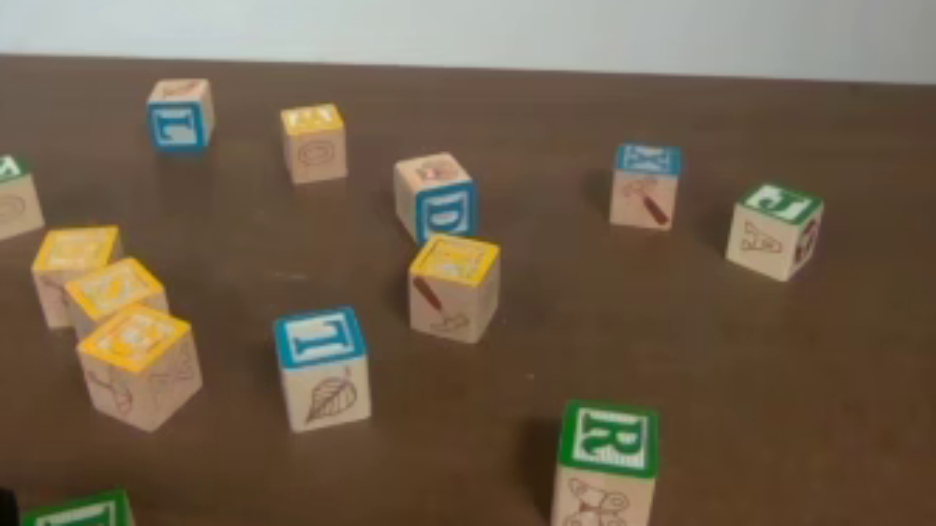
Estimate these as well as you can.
How far should the jaws open to grab the small cube near 777,212?
around 3.5 centimetres
how far away is the block near 602,499 from the camera in this shot
around 28.4 centimetres
